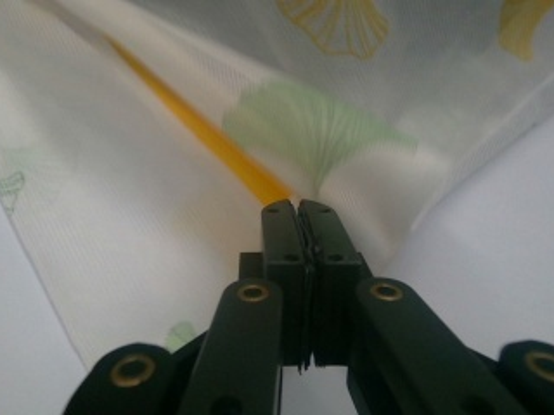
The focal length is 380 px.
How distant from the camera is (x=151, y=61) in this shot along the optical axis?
14.4 centimetres

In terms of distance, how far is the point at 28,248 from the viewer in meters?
0.133

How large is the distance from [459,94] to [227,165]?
0.321 feet

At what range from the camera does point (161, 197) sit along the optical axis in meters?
0.134

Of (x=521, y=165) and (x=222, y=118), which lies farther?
(x=521, y=165)

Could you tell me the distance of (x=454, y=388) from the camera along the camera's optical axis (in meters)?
0.049

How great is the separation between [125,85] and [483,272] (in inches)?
6.36

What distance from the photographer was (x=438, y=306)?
139 mm

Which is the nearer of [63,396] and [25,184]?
[63,396]

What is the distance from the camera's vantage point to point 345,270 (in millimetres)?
74

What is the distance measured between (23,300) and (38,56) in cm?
10.5

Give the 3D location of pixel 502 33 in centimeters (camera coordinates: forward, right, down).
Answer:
(15.6, 9.2, -7.1)

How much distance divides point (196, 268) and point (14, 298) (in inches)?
2.61

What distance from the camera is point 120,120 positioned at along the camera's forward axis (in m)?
0.148

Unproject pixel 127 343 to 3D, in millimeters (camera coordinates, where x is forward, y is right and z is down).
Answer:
(122, -49, 45)

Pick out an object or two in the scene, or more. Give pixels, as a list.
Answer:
- fabric (300, 192)

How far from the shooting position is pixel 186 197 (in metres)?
0.135

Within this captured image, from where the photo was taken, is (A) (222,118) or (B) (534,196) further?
(B) (534,196)
